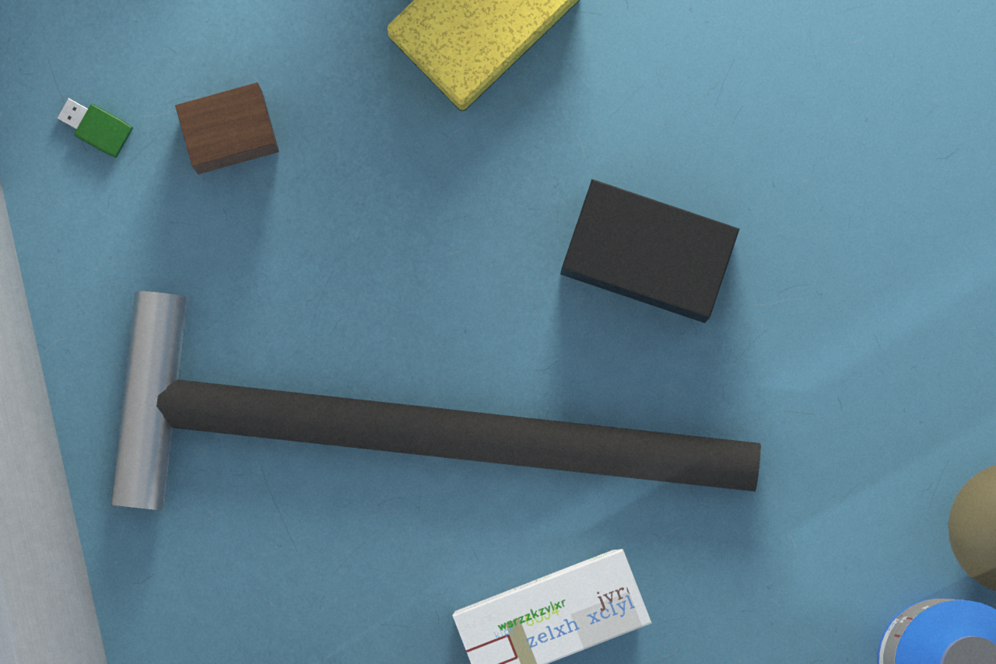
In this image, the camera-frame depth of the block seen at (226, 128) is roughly 2.20 m.
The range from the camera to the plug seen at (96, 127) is 2.23 m.
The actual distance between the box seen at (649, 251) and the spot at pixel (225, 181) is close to 0.23 m.
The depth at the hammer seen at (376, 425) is 2.21 m.
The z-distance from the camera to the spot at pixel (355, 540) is 2.23 m.
